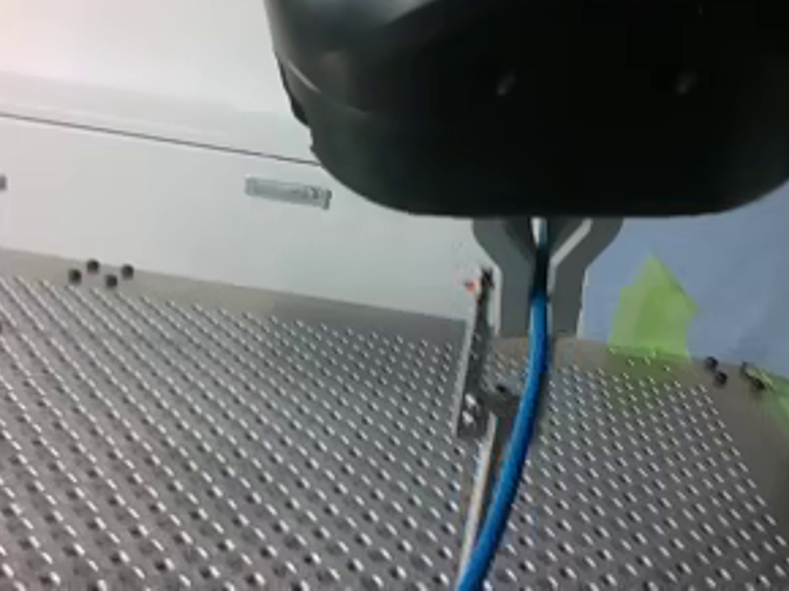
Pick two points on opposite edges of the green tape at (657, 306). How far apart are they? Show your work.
Real size ≈ 6.6 cm
Opposite edges: (621, 302), (691, 315)
Size in the image = √((691 − 621)² + (315 − 302)²) = 71 px
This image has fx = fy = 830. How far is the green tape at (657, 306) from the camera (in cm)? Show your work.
Distance from the camera = focal length × real size / size in the image = 830 × 6.6 / 71 = 77.2 cm
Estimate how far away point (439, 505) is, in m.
0.436
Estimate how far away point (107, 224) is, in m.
1.167
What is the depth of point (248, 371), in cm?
55.4
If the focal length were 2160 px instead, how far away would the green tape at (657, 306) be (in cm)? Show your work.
Distance from the camera = focal length × real size / size in the image = 2160 × 6.6 / 71 = 200.8 cm
